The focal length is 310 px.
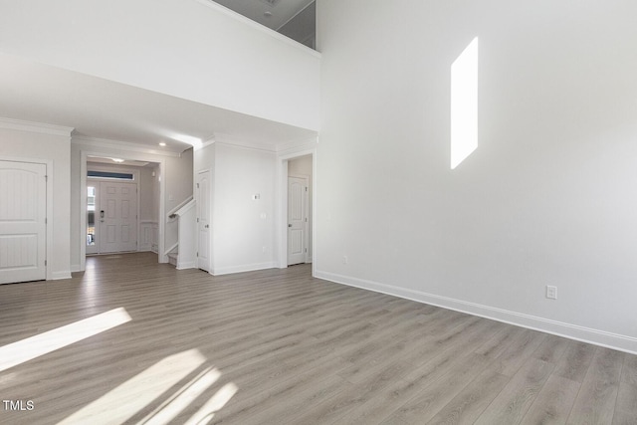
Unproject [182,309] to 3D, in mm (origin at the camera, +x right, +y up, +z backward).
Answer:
(-1721, -1223, -3910)

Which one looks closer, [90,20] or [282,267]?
[90,20]

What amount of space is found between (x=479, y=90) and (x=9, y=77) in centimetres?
538

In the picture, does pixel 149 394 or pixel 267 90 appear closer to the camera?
pixel 149 394

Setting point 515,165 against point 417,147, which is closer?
point 515,165

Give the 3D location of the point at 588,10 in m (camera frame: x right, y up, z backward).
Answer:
(2.65, 1.98, -3.02)

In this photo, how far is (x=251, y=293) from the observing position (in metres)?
4.67

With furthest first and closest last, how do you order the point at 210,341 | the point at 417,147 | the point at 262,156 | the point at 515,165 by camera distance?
the point at 262,156 > the point at 417,147 > the point at 515,165 > the point at 210,341

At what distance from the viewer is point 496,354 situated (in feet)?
8.91

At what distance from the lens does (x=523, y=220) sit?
3406 mm

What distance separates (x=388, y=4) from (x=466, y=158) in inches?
109

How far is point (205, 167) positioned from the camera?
6.32 meters

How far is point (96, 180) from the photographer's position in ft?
30.6

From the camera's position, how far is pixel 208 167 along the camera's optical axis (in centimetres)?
619

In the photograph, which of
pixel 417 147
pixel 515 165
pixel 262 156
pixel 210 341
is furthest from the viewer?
pixel 262 156

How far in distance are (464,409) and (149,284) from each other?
5028mm

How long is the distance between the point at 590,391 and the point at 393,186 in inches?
121

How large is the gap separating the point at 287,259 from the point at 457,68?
15.8 ft

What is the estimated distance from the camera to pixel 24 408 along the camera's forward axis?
1915 mm

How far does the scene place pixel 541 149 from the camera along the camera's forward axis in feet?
10.7

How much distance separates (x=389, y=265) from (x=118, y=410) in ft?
12.0

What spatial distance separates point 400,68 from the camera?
4570mm

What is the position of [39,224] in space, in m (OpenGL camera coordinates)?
(-4.82, -0.21, -5.33)
